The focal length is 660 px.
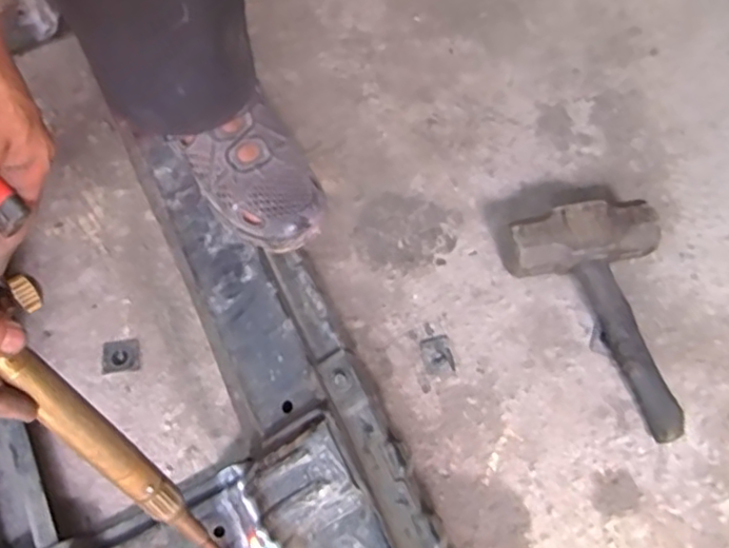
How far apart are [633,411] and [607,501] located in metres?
0.094

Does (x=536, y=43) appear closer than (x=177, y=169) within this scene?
No

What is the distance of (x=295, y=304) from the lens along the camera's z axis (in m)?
0.617

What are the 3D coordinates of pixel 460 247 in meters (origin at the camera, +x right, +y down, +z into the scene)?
(0.107, -0.030, 0.730)

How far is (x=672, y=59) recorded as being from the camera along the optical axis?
2.828ft

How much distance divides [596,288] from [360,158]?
0.303 m

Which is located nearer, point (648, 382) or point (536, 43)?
point (648, 382)

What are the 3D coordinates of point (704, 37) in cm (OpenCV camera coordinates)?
(45.6, -31.7, 88.4)

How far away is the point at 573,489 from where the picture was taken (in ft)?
2.058

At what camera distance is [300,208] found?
617mm

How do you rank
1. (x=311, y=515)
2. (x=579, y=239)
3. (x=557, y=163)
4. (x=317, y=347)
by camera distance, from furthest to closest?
(x=557, y=163), (x=579, y=239), (x=317, y=347), (x=311, y=515)

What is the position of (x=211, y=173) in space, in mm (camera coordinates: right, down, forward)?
(-145, -95, 622)

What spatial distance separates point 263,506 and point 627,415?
1.205 ft

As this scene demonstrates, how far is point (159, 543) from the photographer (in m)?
0.568

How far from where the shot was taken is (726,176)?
2.545 feet

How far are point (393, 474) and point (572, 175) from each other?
16.83 inches

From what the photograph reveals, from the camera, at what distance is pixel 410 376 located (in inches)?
26.17

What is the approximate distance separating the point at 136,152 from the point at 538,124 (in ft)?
1.547

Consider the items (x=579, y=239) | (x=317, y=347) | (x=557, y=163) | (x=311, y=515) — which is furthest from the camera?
(x=557, y=163)

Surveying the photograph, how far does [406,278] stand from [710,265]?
34.0 cm

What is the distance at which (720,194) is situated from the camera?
765mm

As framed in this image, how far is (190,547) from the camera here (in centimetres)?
56.8

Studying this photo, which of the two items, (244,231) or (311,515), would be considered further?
(244,231)
